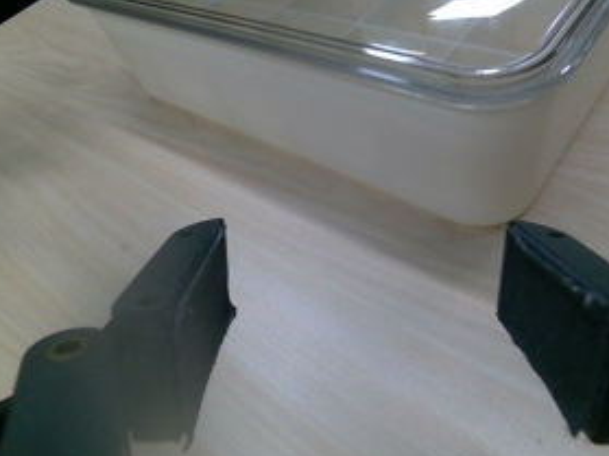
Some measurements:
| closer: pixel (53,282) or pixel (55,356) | Pixel (55,356). |
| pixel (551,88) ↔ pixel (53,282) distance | 25.0 cm. |
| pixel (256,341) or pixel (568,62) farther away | Pixel (256,341). |
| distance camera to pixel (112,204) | 28.4 cm. |
